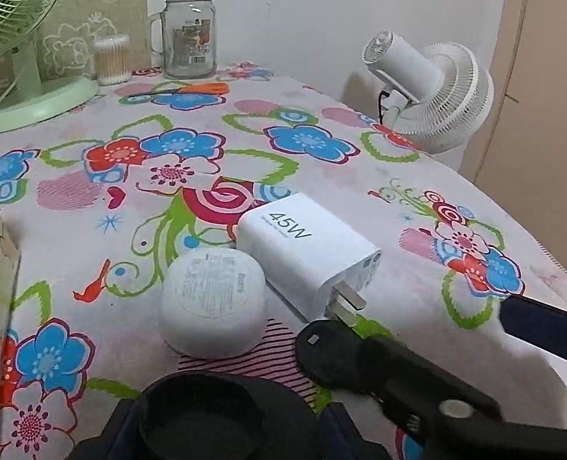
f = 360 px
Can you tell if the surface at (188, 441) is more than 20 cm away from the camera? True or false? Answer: false
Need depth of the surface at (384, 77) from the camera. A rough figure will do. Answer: approximately 68 cm
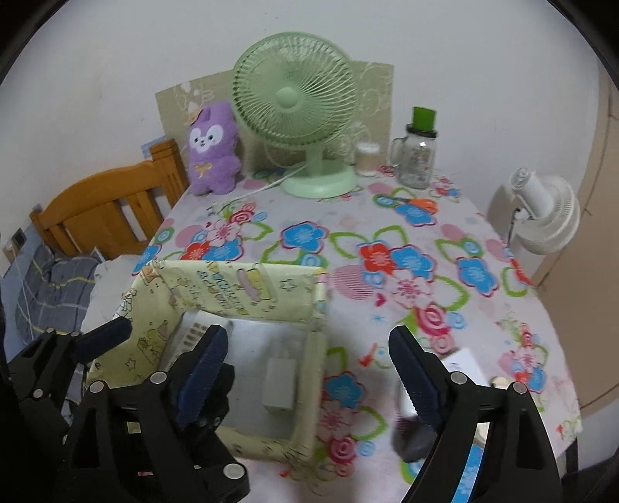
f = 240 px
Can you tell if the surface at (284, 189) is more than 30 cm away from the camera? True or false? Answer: true
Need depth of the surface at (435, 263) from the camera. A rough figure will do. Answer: approximately 32 cm
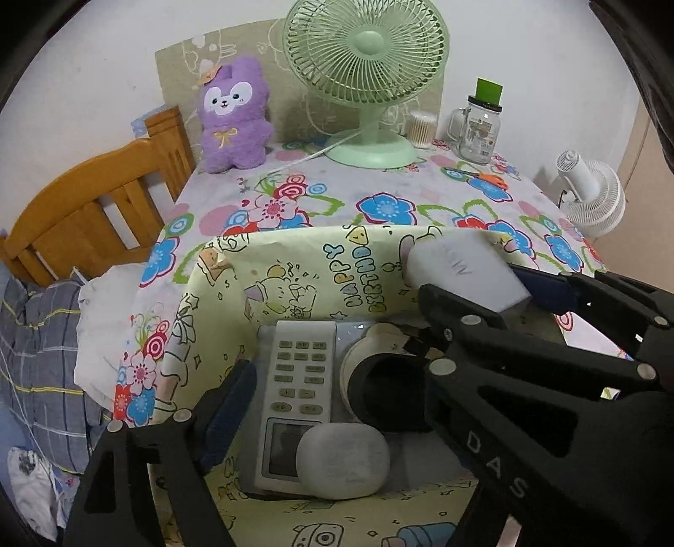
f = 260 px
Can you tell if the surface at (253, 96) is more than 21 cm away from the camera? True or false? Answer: true
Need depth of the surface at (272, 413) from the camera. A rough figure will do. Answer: approximately 15 cm
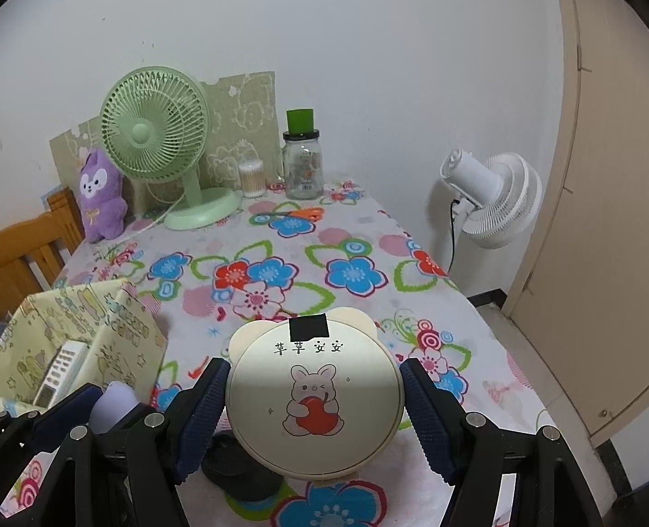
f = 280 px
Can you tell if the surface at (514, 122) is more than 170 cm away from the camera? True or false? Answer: false
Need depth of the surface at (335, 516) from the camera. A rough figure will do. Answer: approximately 14 cm
